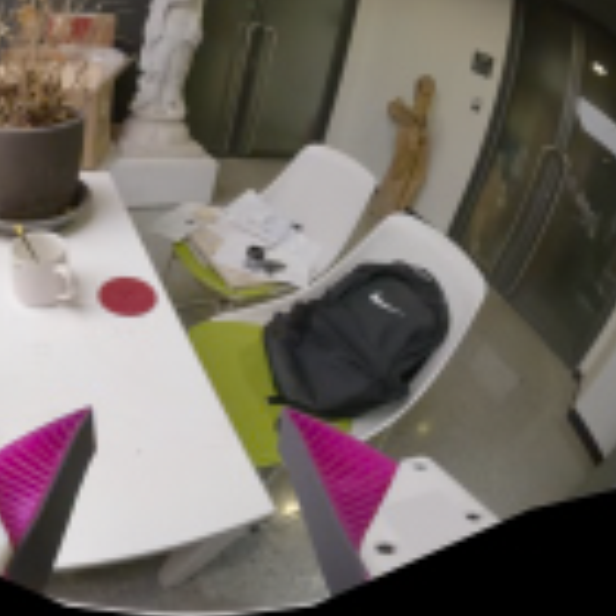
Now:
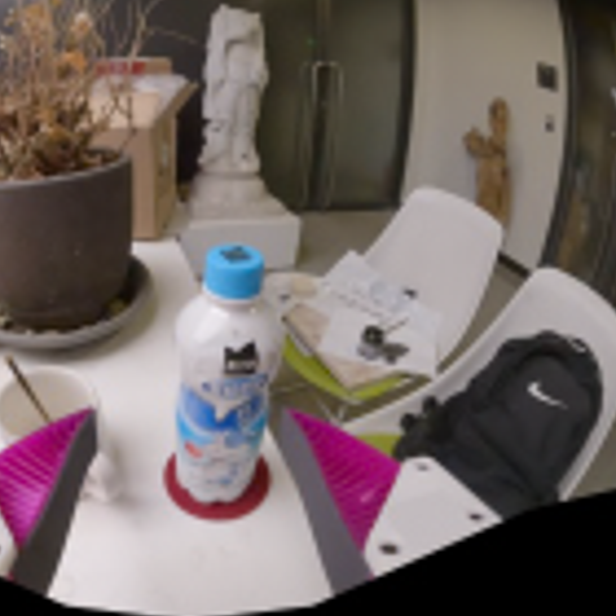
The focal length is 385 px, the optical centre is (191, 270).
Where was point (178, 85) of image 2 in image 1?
[119, 60]
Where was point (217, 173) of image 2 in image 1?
[146, 118]
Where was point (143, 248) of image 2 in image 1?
[86, 175]
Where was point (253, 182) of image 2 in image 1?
[177, 127]
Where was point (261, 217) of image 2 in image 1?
[182, 158]
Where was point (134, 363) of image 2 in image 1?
[80, 241]
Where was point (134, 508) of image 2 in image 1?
[80, 309]
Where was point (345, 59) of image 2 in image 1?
[282, 23]
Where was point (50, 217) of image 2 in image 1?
[37, 151]
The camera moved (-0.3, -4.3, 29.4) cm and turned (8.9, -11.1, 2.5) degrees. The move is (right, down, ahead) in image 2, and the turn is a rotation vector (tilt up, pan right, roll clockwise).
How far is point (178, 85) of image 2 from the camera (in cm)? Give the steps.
Match in image 1: (119, 60)
Lens distortion: too large to triangulate
Depth by eye ≈ 65.9 cm
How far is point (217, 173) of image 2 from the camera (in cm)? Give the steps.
Match in image 1: (146, 118)
Lens distortion: too large to triangulate
Depth by eye ≈ 218.3 cm
